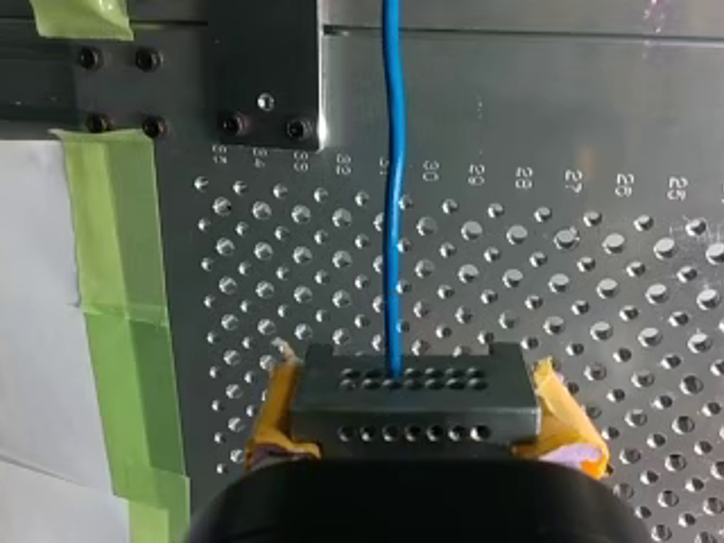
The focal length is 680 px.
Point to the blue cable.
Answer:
(392, 170)

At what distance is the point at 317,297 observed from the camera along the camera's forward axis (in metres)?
0.331

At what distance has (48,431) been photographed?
1.362 ft

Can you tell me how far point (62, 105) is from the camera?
0.339 metres

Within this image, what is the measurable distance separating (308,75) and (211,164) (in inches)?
2.59

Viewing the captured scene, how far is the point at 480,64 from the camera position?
27.4 centimetres

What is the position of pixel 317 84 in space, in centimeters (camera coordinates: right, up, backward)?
(-1.9, 7.9, -29.4)

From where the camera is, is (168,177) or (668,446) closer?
(668,446)

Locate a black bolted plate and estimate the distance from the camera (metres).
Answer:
(263, 69), 0.299 metres

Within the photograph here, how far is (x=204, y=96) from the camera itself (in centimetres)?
31.5

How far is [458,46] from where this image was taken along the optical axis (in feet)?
0.901

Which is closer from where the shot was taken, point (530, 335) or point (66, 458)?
point (530, 335)

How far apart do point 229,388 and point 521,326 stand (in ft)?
0.524

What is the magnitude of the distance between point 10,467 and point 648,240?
0.396 metres

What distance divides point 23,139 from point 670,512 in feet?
1.188

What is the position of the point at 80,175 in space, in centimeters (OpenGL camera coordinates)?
(-13.9, 4.7, -34.9)

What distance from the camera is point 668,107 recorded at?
25.8 cm

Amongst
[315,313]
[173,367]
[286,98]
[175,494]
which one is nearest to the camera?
[286,98]

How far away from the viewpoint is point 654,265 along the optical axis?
0.912 feet
